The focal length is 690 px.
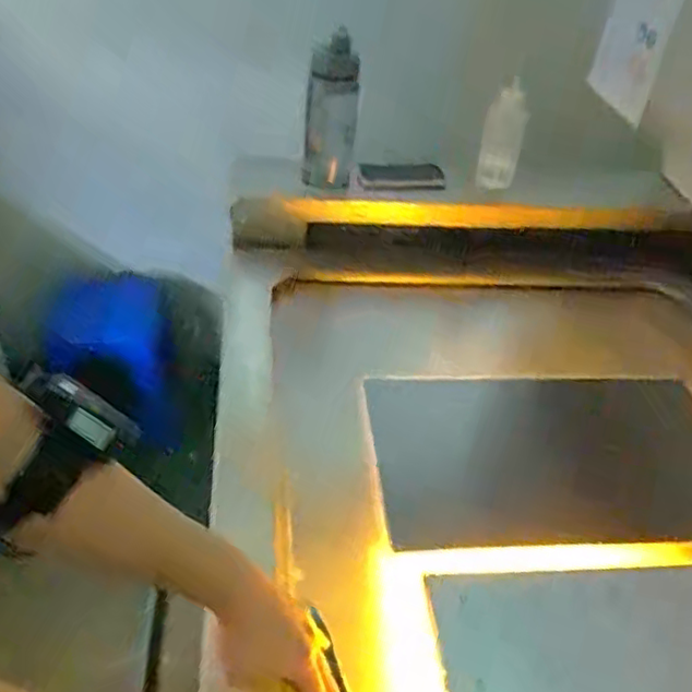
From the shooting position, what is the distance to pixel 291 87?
44.79 inches

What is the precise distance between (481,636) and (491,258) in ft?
2.142

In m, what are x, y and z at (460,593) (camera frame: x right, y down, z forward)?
(0.125, 0.272, 0.754)

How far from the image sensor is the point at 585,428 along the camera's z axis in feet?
4.348

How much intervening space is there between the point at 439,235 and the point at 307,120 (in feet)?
0.976

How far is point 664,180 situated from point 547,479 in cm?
63.5

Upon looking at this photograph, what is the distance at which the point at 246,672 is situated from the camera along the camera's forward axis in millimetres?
567

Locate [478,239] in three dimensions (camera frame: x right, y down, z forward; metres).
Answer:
(0.228, -0.183, 1.183)

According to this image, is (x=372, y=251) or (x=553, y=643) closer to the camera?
(x=553, y=643)

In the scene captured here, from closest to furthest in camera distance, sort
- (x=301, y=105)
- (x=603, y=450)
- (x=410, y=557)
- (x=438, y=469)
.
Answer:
(x=410, y=557), (x=301, y=105), (x=603, y=450), (x=438, y=469)

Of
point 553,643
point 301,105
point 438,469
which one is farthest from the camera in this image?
point 438,469

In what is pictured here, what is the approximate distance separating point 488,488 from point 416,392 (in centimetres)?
26.3

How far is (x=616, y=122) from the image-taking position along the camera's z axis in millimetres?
1155

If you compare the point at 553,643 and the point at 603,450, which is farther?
the point at 603,450

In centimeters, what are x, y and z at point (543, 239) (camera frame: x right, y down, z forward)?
(34.2, -18.5, 119.2)

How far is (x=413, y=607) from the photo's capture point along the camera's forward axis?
2.529ft

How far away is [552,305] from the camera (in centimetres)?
118.3

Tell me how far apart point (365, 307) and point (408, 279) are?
0.277m

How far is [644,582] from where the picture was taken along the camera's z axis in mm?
751

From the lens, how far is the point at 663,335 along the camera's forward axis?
43.60 inches

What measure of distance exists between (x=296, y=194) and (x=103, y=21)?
2.252 feet

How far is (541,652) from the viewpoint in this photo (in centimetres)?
70.6
